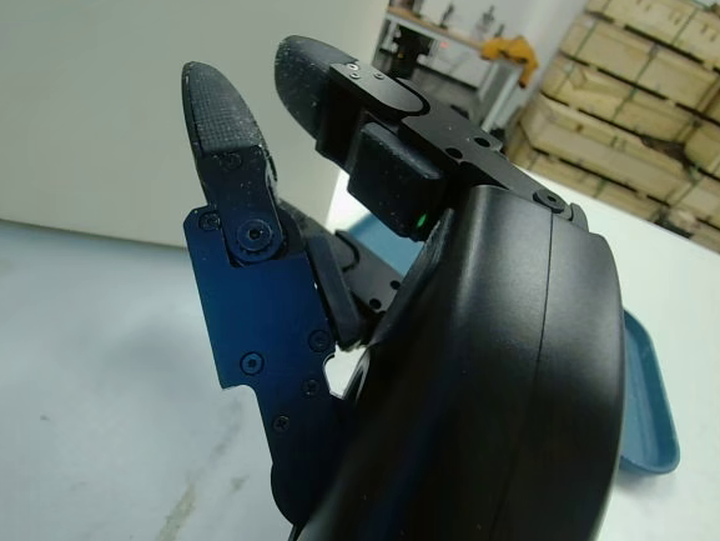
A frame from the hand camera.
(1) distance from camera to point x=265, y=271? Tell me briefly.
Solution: The estimated depth of point x=265, y=271 from the camera is 7.6 cm.
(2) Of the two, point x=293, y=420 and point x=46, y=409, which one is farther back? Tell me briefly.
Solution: Between point x=293, y=420 and point x=46, y=409, the object deeper in the scene is point x=46, y=409.
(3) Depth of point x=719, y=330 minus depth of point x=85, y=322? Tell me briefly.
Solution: Point x=719, y=330 is more remote from the camera than point x=85, y=322 by 20.5 cm.
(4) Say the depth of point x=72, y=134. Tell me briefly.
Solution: Point x=72, y=134 sits 18.6 cm from the camera.
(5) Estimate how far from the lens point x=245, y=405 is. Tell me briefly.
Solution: From the lens, point x=245, y=405 is about 18.4 cm away.
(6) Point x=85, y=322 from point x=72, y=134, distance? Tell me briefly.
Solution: Between point x=85, y=322 and point x=72, y=134, the distance is 9.6 cm.
